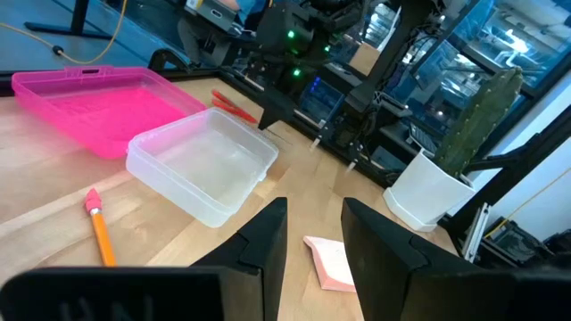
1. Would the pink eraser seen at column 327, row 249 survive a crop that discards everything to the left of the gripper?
Yes.
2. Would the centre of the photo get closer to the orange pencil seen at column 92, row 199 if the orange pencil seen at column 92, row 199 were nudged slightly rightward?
Yes.
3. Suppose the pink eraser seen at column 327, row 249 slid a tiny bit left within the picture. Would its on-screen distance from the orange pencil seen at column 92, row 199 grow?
No.
